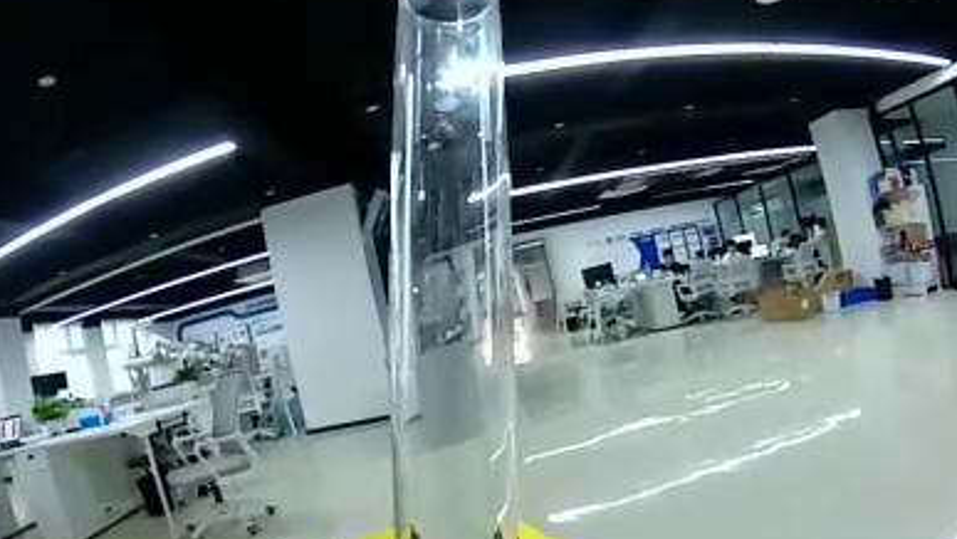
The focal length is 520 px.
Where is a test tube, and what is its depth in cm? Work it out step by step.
Position in the image: (451, 322)
Endpoints: (393, 431), (512, 429)
Apparent size = sqrt((512 - 393)**2 + (431 - 429)**2) = 119 px
True size ~ 2.1 cm
Depth = focal length * true size / apparent size = 520 * 2.1 / 119 = 9.2 cm
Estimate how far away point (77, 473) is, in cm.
277.2
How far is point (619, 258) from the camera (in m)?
5.618
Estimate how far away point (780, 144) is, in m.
5.171
